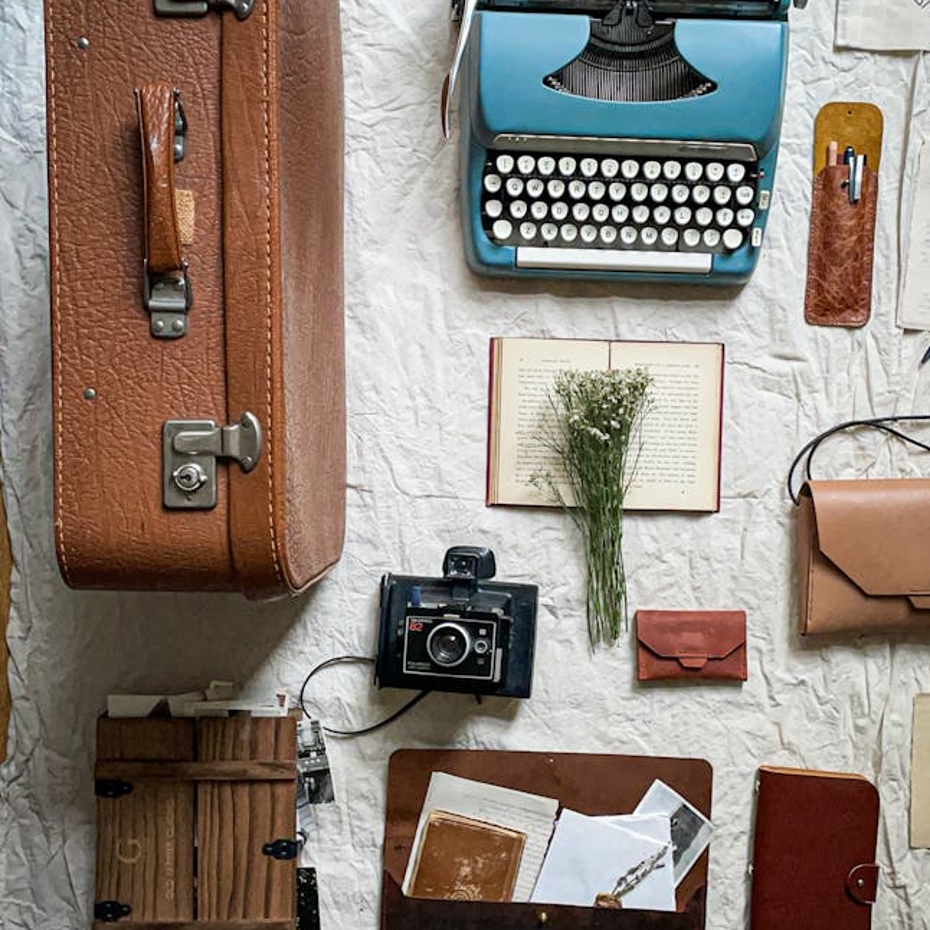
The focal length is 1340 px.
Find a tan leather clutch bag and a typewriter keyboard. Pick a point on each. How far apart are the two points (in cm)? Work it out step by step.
Tan leather clutch bag: pixel (923, 553), depth ≈ 122.4 cm
Typewriter keyboard: pixel (619, 202), depth ≈ 120.2 cm
Gap across the image ≈ 42.0 cm
Depth gap = 122.4 - 120.2 = 2.2 cm
Straight-line distance = √(gap across the image² + depth gap²) = √(42.0² + 2.2²) = 42.1 cm
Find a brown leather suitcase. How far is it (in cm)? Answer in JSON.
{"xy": [193, 223], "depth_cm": 99.6}
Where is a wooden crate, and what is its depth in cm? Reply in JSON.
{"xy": [195, 851], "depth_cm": 122.7}
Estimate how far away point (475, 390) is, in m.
1.25
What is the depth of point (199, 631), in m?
1.26
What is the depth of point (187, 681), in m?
1.26
